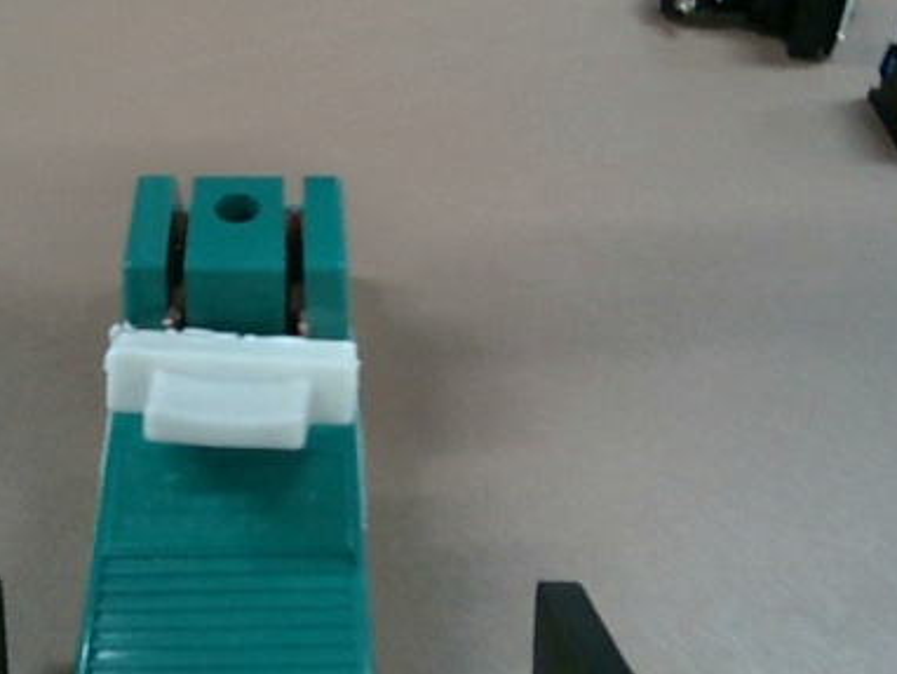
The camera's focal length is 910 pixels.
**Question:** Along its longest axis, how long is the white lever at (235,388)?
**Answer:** 1.5 inches

